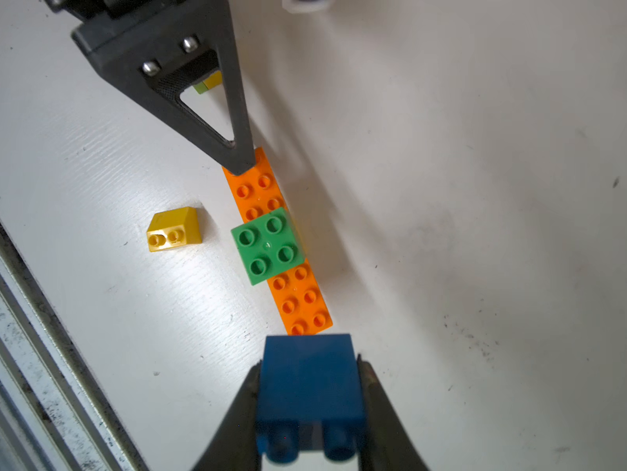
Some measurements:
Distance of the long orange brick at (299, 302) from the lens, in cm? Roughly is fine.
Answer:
Roughly 18cm
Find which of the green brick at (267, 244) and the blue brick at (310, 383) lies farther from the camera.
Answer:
The green brick
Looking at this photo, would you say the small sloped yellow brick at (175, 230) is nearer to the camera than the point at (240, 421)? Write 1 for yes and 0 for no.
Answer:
0
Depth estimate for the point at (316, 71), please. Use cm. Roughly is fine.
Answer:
Roughly 24cm
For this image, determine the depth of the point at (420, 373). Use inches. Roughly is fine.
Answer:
Roughly 10in
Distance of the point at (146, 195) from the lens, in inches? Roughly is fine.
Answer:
Roughly 9in
